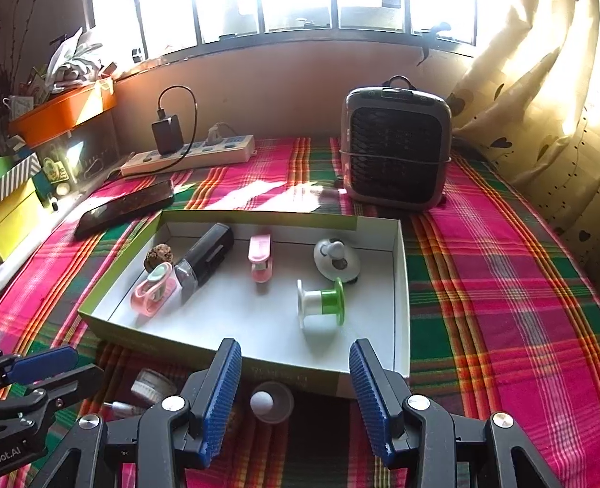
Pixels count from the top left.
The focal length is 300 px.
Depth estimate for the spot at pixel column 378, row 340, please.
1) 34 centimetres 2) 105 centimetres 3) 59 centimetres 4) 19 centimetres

4

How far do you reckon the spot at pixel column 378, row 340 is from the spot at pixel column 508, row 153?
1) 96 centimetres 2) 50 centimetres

2

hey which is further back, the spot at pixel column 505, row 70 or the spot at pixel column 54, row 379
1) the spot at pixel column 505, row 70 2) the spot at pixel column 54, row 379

1

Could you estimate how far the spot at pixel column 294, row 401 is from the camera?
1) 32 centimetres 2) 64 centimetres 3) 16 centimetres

3

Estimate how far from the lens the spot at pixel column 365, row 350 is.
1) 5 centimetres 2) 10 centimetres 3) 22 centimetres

2

